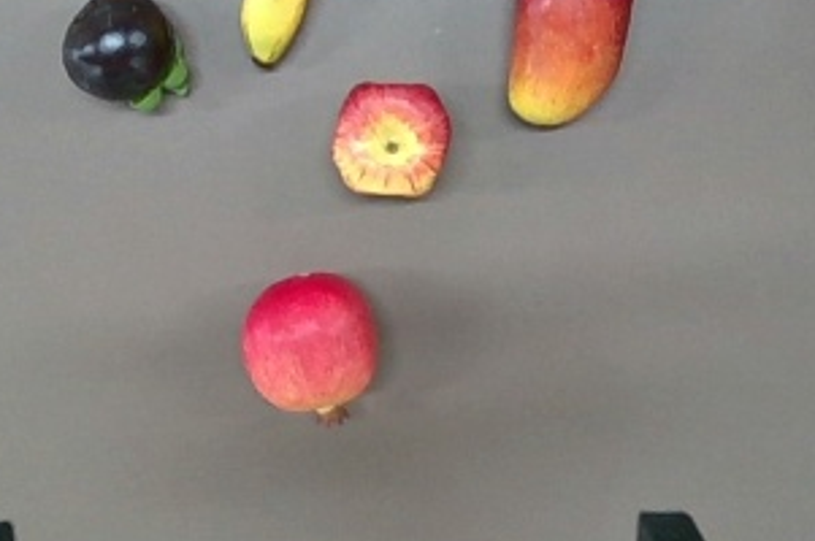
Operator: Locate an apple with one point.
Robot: [393, 144]
